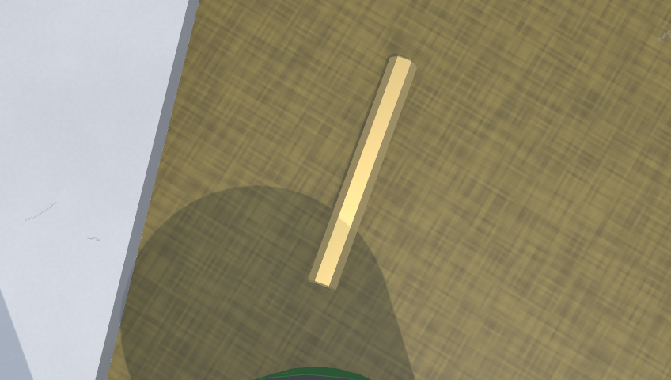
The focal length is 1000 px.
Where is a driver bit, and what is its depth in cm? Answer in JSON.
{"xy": [362, 173], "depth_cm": 25.9}
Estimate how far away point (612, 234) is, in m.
0.264
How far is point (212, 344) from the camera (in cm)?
25.8
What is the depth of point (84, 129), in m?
0.254
